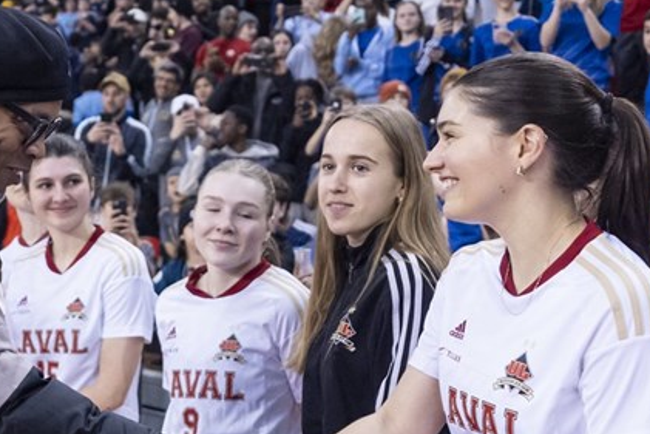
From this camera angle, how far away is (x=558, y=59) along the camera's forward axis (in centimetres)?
203

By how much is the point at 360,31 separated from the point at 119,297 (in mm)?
5924

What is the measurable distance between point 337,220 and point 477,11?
7.42 m

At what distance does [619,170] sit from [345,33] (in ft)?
23.4

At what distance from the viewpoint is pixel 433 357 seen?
6.64 feet

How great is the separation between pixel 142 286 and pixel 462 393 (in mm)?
1903

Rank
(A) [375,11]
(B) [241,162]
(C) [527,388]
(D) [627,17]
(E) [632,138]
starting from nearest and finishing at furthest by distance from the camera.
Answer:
(C) [527,388]
(E) [632,138]
(B) [241,162]
(D) [627,17]
(A) [375,11]

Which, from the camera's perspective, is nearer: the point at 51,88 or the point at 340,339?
the point at 51,88

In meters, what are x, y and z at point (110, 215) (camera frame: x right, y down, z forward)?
(-0.96, -0.01, 5.16)

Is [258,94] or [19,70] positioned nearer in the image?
[19,70]

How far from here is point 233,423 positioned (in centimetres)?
303

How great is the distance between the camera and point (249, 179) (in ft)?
10.4

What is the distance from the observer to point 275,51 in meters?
9.99

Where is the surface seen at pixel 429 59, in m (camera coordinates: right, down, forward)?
(0.73, -1.10, 8.20)

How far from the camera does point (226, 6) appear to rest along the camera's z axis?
11684 millimetres

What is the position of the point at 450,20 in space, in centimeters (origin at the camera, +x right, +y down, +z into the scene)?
(88, -139, 833)

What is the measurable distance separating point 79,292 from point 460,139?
1958 mm

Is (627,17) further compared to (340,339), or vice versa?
(627,17)

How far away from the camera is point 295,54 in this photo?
976 centimetres

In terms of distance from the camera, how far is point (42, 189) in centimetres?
367

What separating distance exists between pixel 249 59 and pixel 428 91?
164cm

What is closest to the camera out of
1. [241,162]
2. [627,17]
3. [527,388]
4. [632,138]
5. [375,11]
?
[527,388]

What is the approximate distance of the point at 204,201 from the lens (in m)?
3.17
